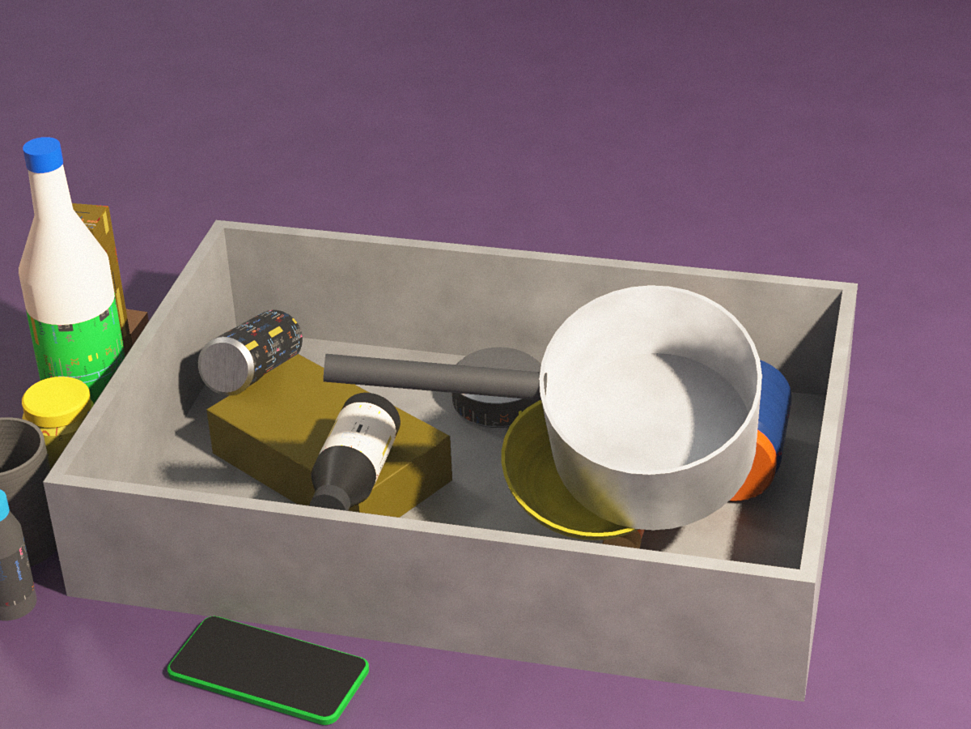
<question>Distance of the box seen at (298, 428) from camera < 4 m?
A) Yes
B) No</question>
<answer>A)</answer>
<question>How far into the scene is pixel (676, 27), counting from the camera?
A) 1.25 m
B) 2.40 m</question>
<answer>B)</answer>
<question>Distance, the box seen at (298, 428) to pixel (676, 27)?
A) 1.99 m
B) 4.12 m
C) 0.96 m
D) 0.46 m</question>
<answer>C)</answer>
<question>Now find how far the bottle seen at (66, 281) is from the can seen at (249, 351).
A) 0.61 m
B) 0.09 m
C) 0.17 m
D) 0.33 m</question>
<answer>C)</answer>
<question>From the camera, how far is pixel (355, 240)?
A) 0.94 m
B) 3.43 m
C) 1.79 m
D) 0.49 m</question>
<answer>C)</answer>
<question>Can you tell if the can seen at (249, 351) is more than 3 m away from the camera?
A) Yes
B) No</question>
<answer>B)</answer>
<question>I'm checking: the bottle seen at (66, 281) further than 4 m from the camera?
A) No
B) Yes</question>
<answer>A)</answer>
